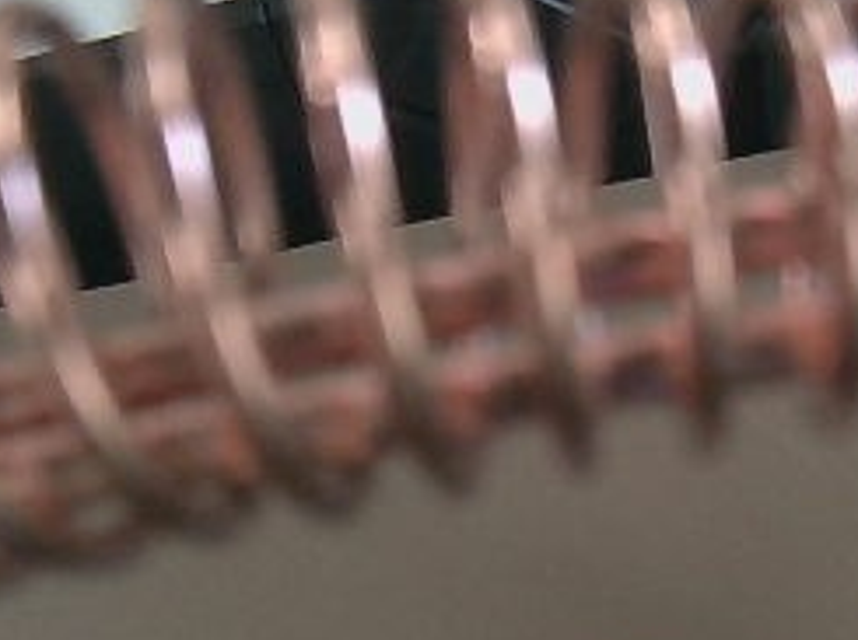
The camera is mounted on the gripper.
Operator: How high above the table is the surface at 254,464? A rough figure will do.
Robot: 31 centimetres.
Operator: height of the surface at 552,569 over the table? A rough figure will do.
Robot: 0 centimetres.
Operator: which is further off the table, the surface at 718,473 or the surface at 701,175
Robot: The surface at 701,175.
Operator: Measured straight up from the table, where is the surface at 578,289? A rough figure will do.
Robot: 31 centimetres.
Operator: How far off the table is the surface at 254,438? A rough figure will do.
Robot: 31 centimetres.
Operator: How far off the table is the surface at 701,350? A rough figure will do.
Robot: 31 centimetres.
